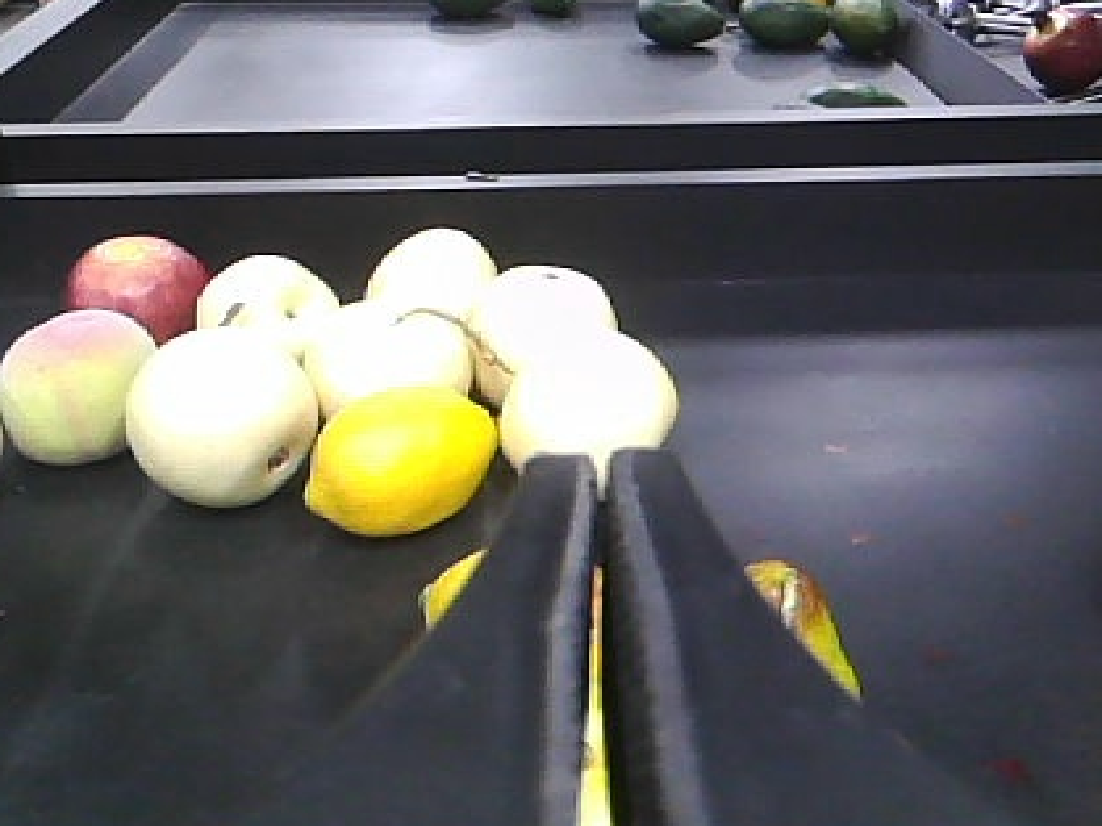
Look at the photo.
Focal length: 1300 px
A gripper closing on the lemon located at <401, 461> needs an opening of about 8.1 cm.
The apple located at <219, 411> and the lemon located at <401, 461> are 8.7 cm apart.
A grasp on the apple located at <219, 411> requires a jaw opening of about 8.6 cm.
